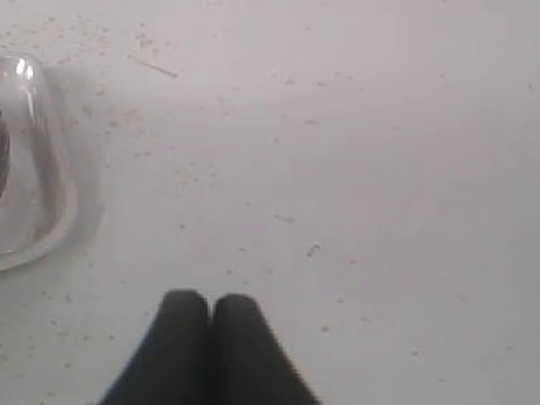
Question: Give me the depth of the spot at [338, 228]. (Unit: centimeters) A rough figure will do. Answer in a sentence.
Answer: In camera coordinates, the spot at [338, 228] has a depth of 37 centimeters.

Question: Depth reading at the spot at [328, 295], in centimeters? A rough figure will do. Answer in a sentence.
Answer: The distance from the camera to the spot at [328, 295] is 34 centimeters.

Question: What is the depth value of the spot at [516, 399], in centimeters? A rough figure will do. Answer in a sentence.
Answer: The spot at [516, 399] sits 30 centimeters from the camera.

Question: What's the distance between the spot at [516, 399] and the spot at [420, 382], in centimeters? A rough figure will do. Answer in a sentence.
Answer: A string stretched from the spot at [516, 399] to the spot at [420, 382] would measure 3 centimeters.

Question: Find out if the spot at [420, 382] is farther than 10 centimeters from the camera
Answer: Yes.

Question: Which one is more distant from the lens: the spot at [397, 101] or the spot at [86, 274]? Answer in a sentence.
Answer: Of the pair the spot at [397, 101] and the spot at [86, 274], the one farther out is the spot at [397, 101].

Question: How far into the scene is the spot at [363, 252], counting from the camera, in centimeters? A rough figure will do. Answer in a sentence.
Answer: The camera is separated from the spot at [363, 252] by 36 centimeters.

